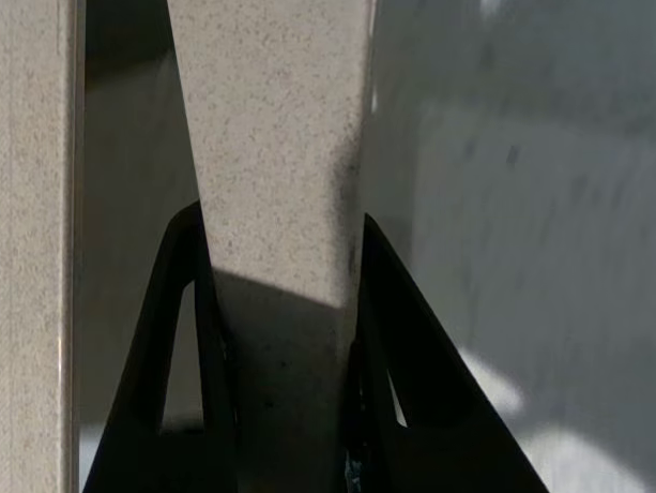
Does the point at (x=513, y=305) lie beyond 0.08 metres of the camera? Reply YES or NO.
YES

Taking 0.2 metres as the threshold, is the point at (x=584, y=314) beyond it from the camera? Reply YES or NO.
NO

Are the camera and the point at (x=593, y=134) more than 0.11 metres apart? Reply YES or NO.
YES

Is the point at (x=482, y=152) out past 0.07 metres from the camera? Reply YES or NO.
YES

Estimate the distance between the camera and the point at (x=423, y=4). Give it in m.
0.141 metres

